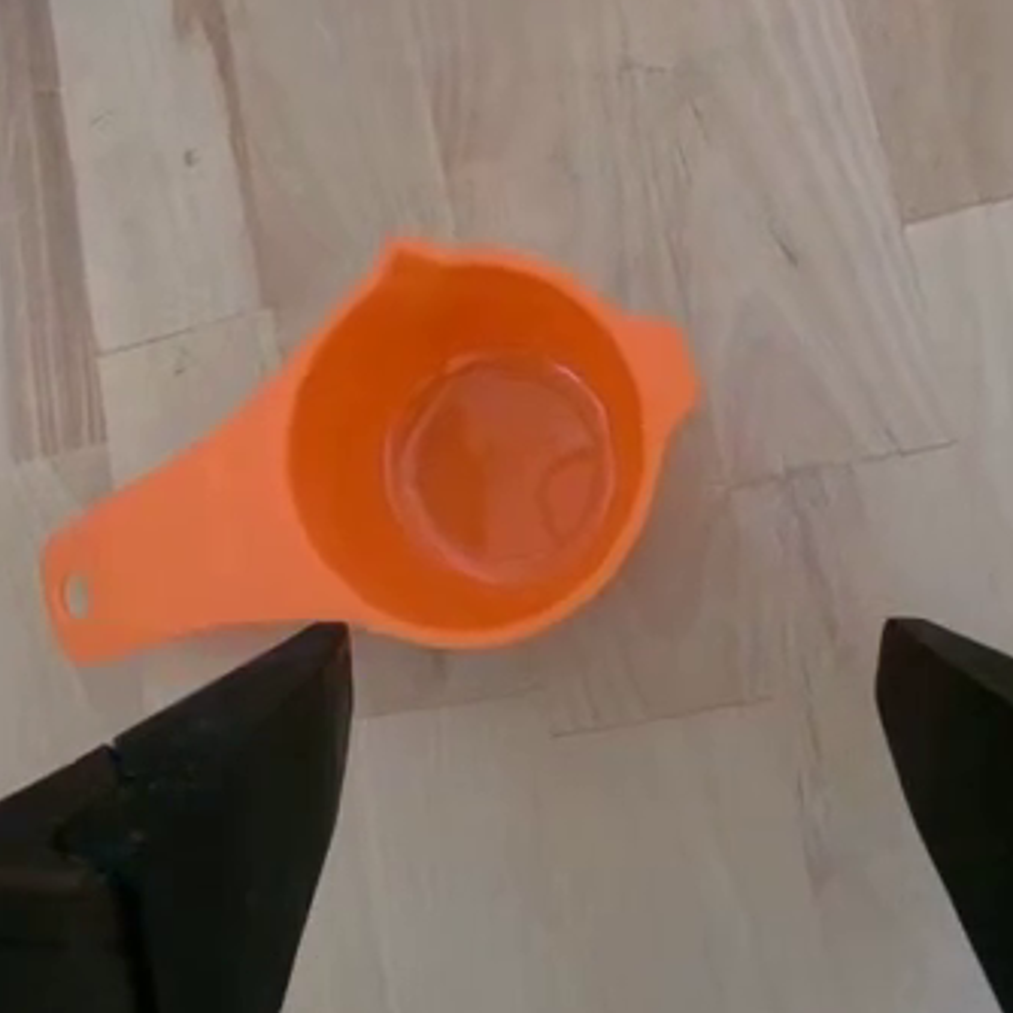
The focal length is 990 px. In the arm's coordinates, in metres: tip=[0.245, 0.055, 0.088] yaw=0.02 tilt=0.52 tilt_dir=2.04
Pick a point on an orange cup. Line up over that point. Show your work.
Orange cup: pixel (465, 486)
Where the gripper would land: (686, 627)
Offset right in the image ≈ -0.046 m
Offset up in the image ≈ 0.030 m
Image right, in the arm's axes = (cos(yaw), sin(yaw)) = (cos(0.02), sin(0.02)) = (1.000, 0.020)
Image up, in the arm's axes = (-sin(yaw), cos(yaw)) = (-0.020, 1.000)
Move = offset right × image right + offset up × image up = -0.046 × (1.000, 0.020) + 0.030 × (-0.020, 1.000) = (-0.047, 0.029) m
Goal = tip + move = (0.245, 0.055) + (-0.047, 0.029) = (0.198, 0.084) m
Length of the move = √((-0.047)² + 0.029²) = 0.055 m
Lined up already (within 0.02 m)? 0.055 ≥ 0.02, so no
